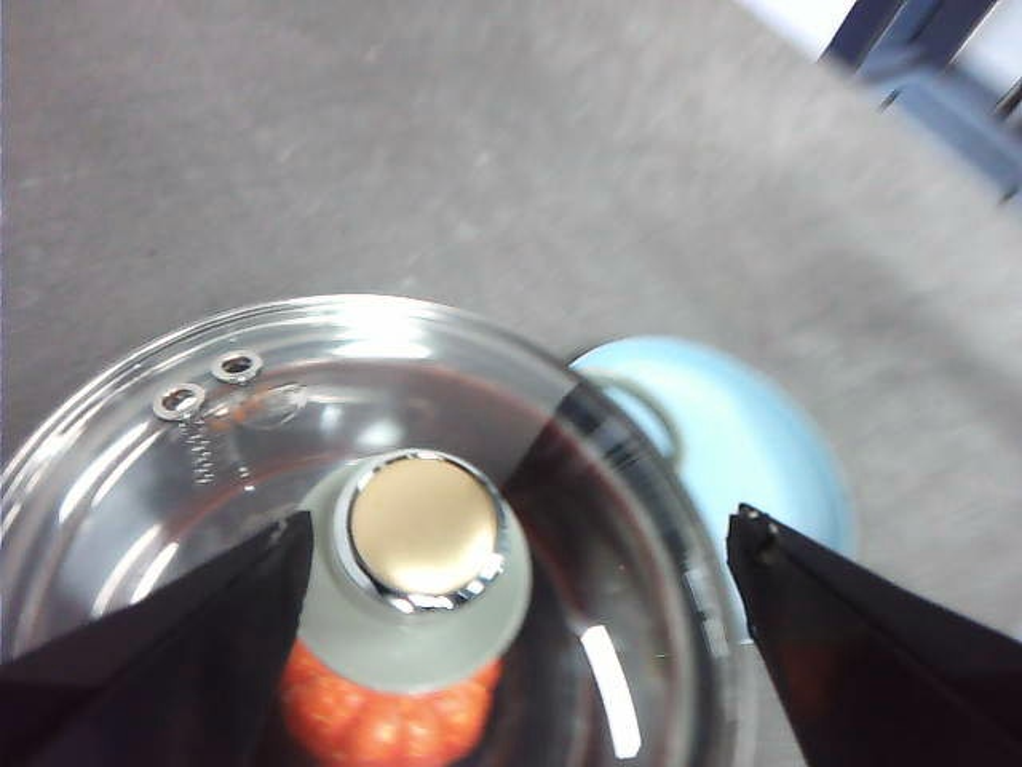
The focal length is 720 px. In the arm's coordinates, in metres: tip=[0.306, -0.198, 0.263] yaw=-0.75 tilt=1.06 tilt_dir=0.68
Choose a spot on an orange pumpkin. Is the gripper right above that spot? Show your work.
Orange pumpkin: at (348, 726)
Going straight down, the gripper lands at: (449, 670)
Gap right in the picture ≈ -0.023 m
Gap up in the picture ≈ -0.011 m
Picture right, in the arm's axes = (cos(yaw), sin(yaw)) = (cos(-0.75), sin(-0.75)) = (0.732, -0.682)
Picture up, in the arm's axes = (-sin(yaw), cos(yaw)) = (0.682, 0.732)
Move = gap right × picture right + gap up × picture up = -0.023 × (0.732, -0.682) + (-0.011) × (0.682, 0.732) = (-0.024, 0.008) m
Target = tip + move = (0.306, -0.198) + (-0.024, 0.008) = (0.282, -0.190) m
Distance to move = √((-0.024)² + 0.008²) = 0.025 m
Lined up (within 0.02 m)? 0.025 ≥ 0.02, so no
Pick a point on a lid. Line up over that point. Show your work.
Lid: at (554, 600)
Going straight down, the gripper lands at: (449, 670)
Gap right in the picture ≈ 0.054 m
Gap up in the picture ≈ 0.056 m
Picture right, in the arm's axes = (cos(yaw), sin(yaw)) = (cos(-0.75), sin(-0.75)) = (0.732, -0.682)
Picture up, in the arm's axes = (-sin(yaw), cos(yaw)) = (0.682, 0.732)
Move = gap right × picture right + gap up × picture up = 0.054 × (0.732, -0.682) + 0.056 × (0.682, 0.732) = (0.078, 0.004) m
Target = tip + move = (0.306, -0.198) + (0.078, 0.004) = (0.384, -0.194) m
Distance to move = √(0.078² + 0.004²) = 0.078 m
Lined up before the move (within 0.02 m)? 0.078 ≥ 0.02, so no
